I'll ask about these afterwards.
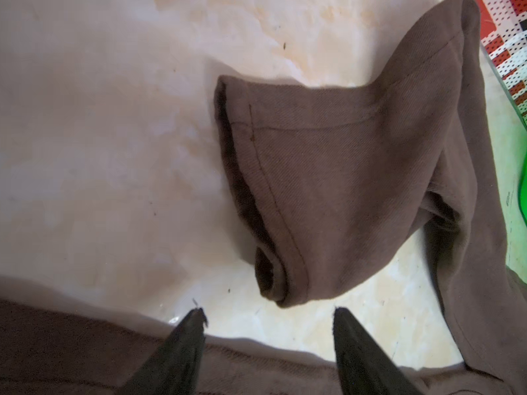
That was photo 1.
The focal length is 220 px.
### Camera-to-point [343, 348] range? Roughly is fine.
About 0.08 m.

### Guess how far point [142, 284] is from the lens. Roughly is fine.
About 0.11 m.

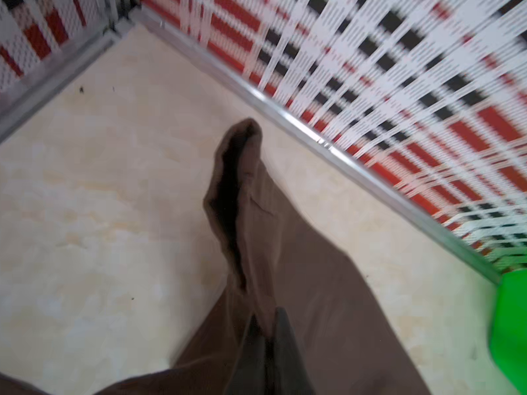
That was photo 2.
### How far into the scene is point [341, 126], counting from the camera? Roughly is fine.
About 0.40 m.

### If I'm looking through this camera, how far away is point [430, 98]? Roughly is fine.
About 0.30 m.

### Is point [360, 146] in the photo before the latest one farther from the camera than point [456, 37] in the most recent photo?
No.

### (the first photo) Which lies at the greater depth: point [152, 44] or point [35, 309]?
Point [152, 44].

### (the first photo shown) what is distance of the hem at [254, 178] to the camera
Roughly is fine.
About 0.12 m.

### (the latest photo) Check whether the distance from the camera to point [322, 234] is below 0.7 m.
Yes.

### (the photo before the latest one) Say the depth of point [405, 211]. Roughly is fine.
About 0.13 m.

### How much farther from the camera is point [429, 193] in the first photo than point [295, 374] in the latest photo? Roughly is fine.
0.11 m.

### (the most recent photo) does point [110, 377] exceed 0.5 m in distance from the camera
No.

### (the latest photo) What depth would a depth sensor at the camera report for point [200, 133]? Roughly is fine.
About 0.31 m.

